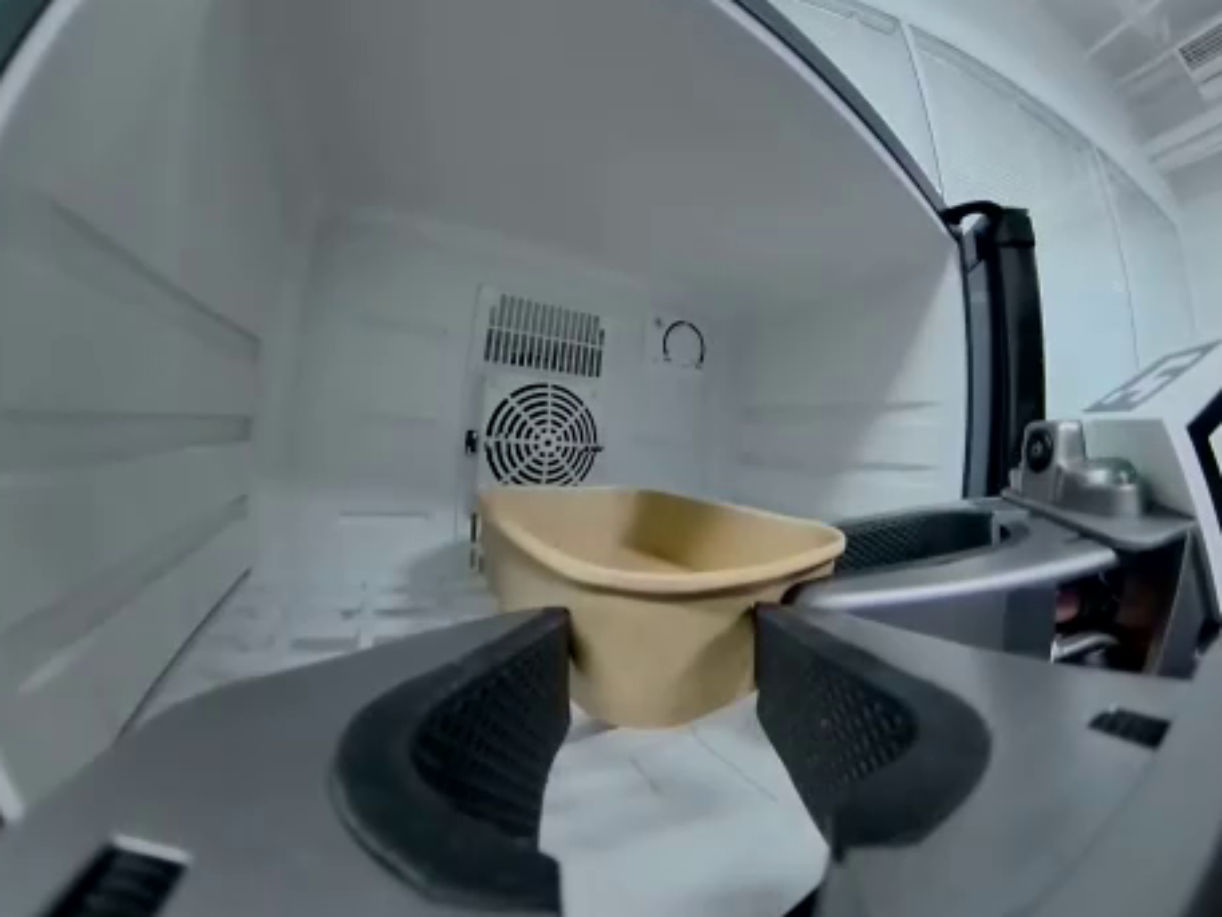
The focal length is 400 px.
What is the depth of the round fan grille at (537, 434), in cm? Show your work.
True span ~ 8.0 cm
Endpoints: (485, 434), (597, 434)
Span in pixels = 597 - 485 = 112 px
Distance from the camera = focal length * true span / span in pixels = 400 * 8.0 / 112 = 28.6 cm
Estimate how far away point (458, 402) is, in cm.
24.6
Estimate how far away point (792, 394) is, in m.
0.320
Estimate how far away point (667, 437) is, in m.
0.345
